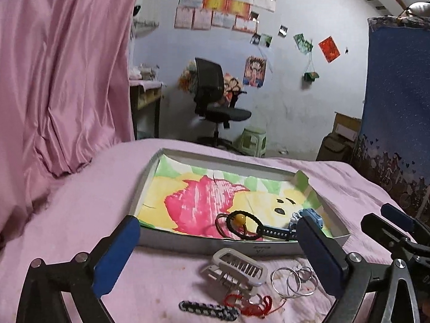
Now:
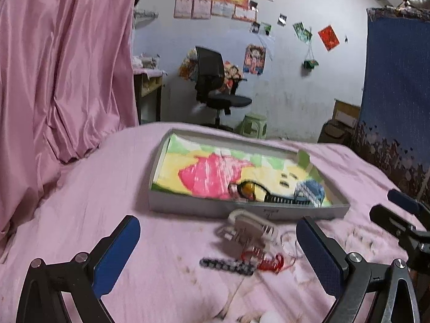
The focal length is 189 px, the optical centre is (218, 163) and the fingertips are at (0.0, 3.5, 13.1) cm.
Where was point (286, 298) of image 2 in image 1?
out of view
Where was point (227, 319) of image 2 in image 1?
out of view
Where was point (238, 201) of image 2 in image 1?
[225, 239]
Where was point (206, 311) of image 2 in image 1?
out of view
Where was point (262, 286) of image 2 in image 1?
out of view
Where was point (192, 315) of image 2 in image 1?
out of view
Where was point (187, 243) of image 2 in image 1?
[167, 282]
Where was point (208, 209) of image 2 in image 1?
[192, 246]
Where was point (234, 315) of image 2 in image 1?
out of view
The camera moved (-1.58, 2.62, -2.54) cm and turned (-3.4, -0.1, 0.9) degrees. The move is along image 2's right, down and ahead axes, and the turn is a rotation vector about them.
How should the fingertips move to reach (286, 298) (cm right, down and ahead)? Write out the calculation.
In image 1: out of view, so can't triangulate
Estimated depth ≈ 13.9 cm
Right of the camera ≈ 6.6 cm
Down from the camera ≈ 13.0 cm
Offset = (right, down, depth) − fingertips = (6.6, 13.0, 13.9) − (0.0, 3.5, 13.1) = (6.6, 9.5, 0.8) cm
Between the fingers? no
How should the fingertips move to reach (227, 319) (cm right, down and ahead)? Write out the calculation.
In image 1: out of view, so can't triangulate
Estimated depth ≈ 11.1 cm
Right of the camera ≈ 0.7 cm
Down from the camera ≈ 12.3 cm
Offset = (right, down, depth) − fingertips = (0.7, 12.3, 11.1) − (0.0, 3.5, 13.1) = (0.7, 8.8, -2.0) cm
Between the fingers? no
